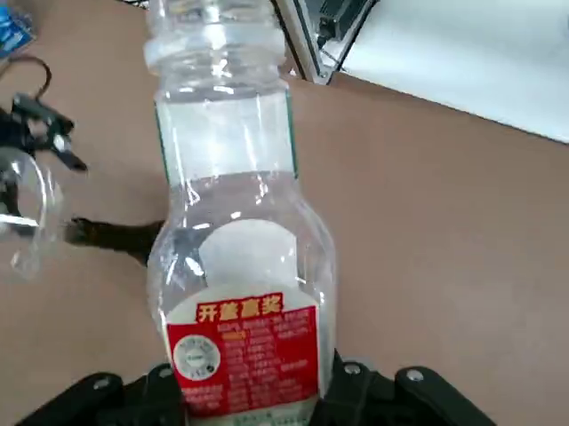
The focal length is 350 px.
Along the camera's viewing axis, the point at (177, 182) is 10.4 cm out.
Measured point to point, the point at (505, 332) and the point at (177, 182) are 53.2 cm apart.
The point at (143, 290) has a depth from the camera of 64.3 cm.
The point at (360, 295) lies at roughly 53.7 cm from the camera.
